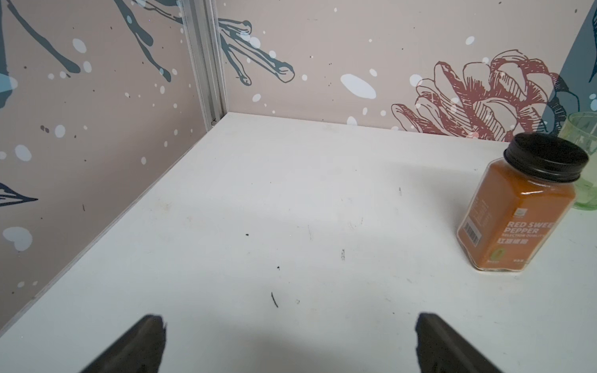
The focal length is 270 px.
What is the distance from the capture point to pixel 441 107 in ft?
1.47

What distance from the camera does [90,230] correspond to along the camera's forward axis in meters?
0.32

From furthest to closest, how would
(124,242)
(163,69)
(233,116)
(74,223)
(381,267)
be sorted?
(233,116), (163,69), (74,223), (124,242), (381,267)

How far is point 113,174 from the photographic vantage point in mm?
344

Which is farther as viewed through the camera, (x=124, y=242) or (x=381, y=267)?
(x=124, y=242)

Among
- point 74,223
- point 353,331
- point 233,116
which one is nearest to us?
point 353,331

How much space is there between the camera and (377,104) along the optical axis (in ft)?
1.54

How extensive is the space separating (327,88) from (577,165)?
0.36 meters

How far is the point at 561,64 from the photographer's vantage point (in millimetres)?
388

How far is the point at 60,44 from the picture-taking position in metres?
0.26

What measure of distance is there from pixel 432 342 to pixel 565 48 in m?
0.50

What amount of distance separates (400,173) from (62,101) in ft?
1.30

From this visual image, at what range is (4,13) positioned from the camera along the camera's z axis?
21.6 cm

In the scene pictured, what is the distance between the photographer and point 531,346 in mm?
198

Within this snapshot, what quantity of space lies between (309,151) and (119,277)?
0.26 m

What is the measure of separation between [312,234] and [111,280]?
186 millimetres

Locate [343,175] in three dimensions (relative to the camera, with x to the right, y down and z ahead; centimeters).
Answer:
(5.8, -1.4, 34.7)

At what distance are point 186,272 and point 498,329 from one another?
0.827 ft

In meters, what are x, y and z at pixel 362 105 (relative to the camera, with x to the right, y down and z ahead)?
(0.115, -0.137, 0.474)

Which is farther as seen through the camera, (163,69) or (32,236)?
(163,69)

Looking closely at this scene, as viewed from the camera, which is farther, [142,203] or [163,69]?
[163,69]

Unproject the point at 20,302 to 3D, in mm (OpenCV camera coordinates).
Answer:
(-276, 108, 262)

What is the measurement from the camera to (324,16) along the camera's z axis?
41.7 cm
